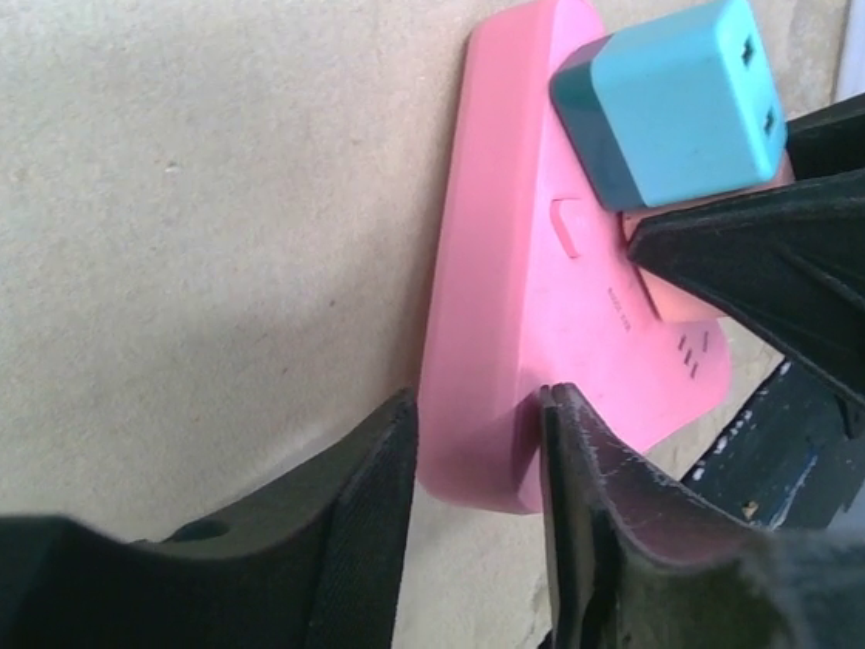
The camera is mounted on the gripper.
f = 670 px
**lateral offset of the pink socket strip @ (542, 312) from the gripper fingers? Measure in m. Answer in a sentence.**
The lateral shift required before the jaws line up with the pink socket strip @ (542, 312) is 0.013 m to the right.

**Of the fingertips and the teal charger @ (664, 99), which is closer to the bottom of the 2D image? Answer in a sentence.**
The fingertips are closer to the bottom edge than the teal charger @ (664, 99).

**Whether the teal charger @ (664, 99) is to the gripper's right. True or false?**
True

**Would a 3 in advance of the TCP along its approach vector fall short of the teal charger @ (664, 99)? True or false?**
False

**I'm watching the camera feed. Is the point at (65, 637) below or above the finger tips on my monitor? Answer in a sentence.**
The point at (65, 637) appears below the finger tips in the picture.

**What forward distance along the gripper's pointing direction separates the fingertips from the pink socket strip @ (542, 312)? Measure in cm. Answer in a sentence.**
Ignoring sideways offset, the pink socket strip @ (542, 312) is ahead of the fingertips along the gripper's axis by 1.8 cm.

